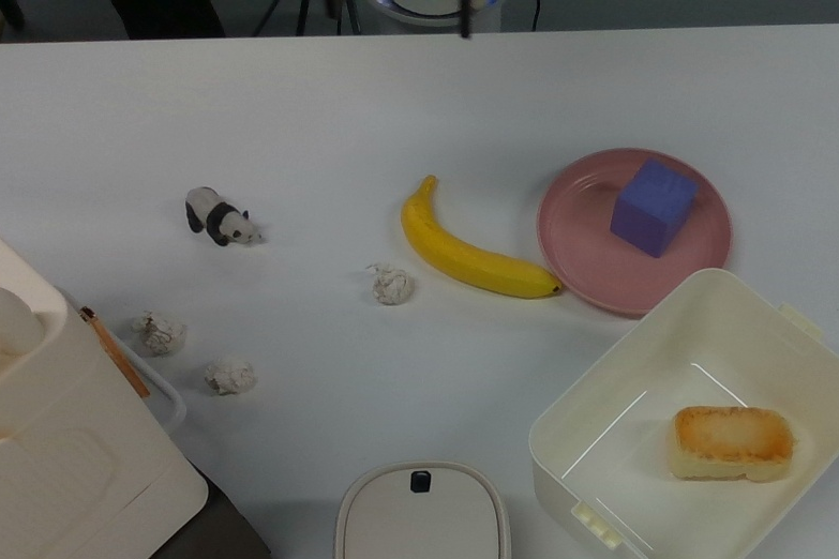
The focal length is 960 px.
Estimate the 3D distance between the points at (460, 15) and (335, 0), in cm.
9.0
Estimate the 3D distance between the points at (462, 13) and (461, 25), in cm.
1.0
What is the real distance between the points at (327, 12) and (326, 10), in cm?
0.2
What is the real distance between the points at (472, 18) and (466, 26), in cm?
0.7
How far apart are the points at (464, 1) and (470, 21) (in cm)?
2.0
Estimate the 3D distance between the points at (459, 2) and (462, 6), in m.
0.004
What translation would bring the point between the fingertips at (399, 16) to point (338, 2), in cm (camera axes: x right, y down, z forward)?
-4.2, -1.0, 0.0
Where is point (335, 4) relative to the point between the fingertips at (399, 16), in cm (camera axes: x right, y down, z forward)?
-4.3, -0.7, -0.3
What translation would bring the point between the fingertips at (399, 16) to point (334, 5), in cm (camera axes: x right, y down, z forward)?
-4.3, -0.5, -0.6
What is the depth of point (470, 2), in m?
0.627
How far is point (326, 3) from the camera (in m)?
0.643
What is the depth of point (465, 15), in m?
0.632
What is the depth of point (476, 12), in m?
0.633
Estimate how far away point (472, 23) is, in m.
0.643
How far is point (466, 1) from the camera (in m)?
0.627
